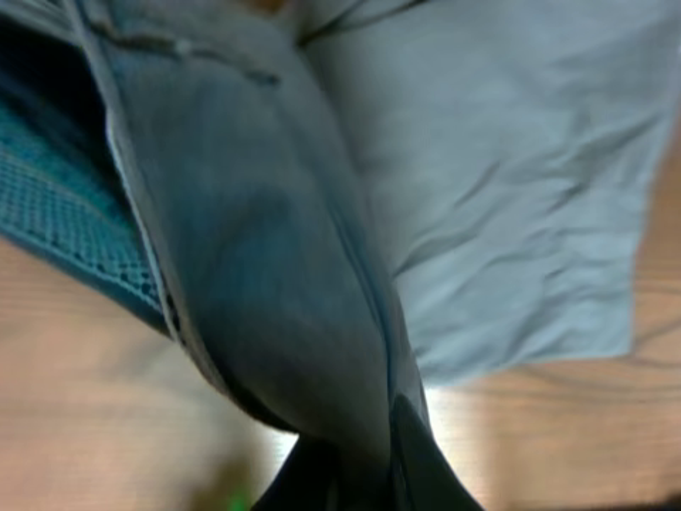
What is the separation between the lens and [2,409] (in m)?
0.357

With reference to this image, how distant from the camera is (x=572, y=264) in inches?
13.89

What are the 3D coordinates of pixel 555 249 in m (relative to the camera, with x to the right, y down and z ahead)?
(0.168, -0.005, 0.349)

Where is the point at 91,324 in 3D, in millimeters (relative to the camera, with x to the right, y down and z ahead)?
(-181, 50, 345)

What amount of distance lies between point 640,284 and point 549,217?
0.337 feet

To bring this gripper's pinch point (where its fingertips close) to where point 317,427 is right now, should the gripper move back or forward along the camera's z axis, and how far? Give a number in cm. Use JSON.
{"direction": "back", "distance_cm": 1.7}

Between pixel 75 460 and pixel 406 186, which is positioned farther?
pixel 75 460

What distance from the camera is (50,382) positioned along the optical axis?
35.4cm

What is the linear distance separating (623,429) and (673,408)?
4.8cm

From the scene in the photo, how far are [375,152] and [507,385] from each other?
221 millimetres

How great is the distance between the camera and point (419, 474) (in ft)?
0.207

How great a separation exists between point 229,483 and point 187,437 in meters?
0.053

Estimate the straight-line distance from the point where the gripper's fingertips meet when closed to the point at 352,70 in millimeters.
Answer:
262

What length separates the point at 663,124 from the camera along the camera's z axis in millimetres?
328

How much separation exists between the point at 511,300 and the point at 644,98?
177mm

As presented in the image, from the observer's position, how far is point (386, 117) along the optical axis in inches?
12.32

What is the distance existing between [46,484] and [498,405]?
0.370 meters

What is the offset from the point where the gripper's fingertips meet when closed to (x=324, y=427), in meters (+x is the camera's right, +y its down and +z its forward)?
(-0.007, -0.005, -0.016)

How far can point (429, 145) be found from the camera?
0.321m

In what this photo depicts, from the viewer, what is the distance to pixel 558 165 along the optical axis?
332mm

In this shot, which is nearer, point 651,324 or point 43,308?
point 43,308

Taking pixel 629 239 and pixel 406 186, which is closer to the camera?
pixel 406 186

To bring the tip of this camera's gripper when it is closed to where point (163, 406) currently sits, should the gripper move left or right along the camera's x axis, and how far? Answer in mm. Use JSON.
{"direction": "left", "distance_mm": 141}

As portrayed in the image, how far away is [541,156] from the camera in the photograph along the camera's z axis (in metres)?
0.329

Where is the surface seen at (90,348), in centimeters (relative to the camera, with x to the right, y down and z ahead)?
(-18.4, 6.9, 34.9)
